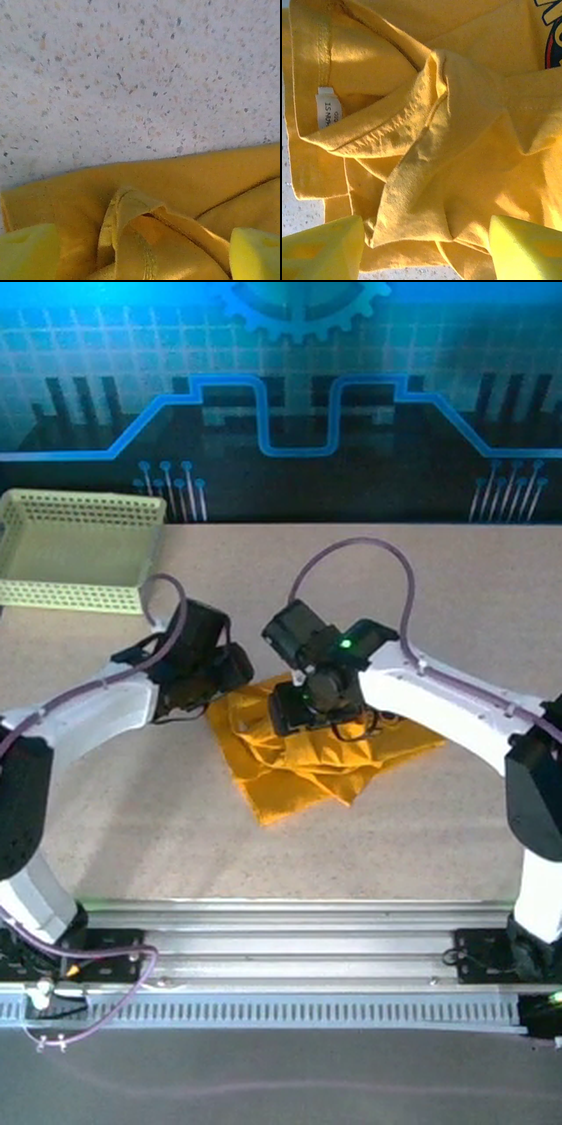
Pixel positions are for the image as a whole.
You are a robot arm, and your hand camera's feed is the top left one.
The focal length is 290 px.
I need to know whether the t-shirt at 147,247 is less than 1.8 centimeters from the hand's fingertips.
nope
